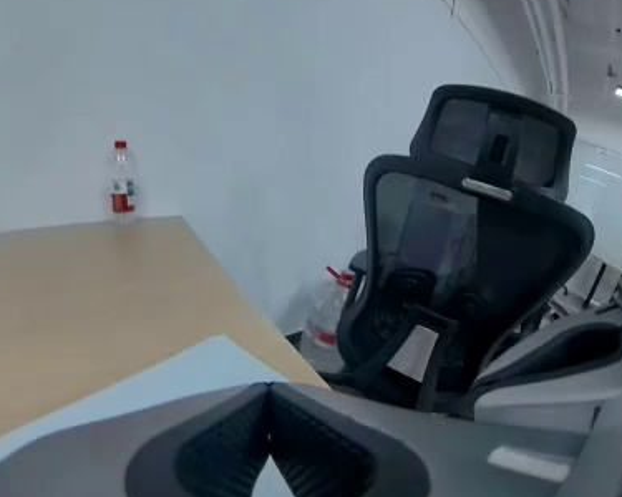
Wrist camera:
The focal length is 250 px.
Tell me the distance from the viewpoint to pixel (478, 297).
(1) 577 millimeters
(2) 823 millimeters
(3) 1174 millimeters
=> 1
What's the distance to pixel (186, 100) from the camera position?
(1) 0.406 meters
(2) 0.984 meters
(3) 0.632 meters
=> 3
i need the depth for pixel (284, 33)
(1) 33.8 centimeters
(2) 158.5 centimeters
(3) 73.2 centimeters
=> 3
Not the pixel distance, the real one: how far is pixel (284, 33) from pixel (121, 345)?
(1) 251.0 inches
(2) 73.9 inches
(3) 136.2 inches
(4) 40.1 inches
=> 4
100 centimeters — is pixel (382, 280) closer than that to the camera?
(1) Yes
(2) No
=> 1
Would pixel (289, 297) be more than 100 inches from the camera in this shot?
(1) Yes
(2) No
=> 2
